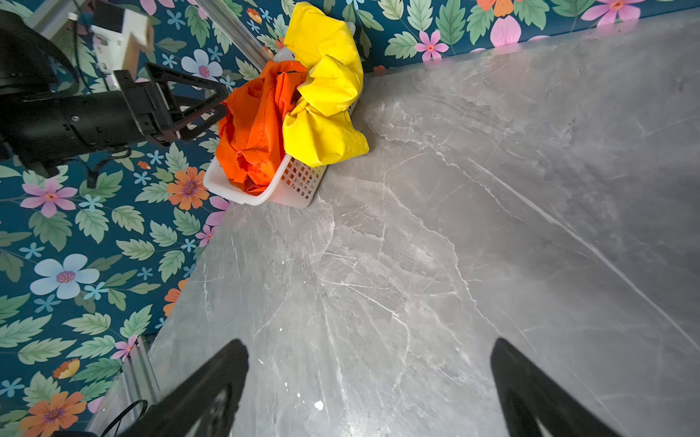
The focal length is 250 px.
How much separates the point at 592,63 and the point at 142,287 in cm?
93.1

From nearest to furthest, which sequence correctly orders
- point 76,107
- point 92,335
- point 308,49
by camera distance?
point 76,107
point 308,49
point 92,335

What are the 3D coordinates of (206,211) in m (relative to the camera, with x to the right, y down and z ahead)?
(-0.438, 0.002, 0.668)

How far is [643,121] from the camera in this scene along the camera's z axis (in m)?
0.24

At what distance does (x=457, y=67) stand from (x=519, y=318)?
36.0 cm

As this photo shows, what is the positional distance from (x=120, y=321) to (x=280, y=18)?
0.75 metres

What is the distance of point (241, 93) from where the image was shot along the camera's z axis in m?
0.46

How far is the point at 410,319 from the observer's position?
282mm

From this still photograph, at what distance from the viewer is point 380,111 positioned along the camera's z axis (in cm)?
46.1

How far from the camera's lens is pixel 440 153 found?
35.3 cm

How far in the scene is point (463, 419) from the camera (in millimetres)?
222

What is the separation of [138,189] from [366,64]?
0.58 metres

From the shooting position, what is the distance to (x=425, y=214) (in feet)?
1.07

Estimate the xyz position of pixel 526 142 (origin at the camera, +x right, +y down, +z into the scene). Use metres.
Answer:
(0.192, -0.077, 0.294)

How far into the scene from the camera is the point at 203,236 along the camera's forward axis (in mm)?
674

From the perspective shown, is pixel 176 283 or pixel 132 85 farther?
pixel 176 283

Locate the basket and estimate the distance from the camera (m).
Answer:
(295, 185), 0.407 m

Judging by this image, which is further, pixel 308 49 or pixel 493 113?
pixel 308 49
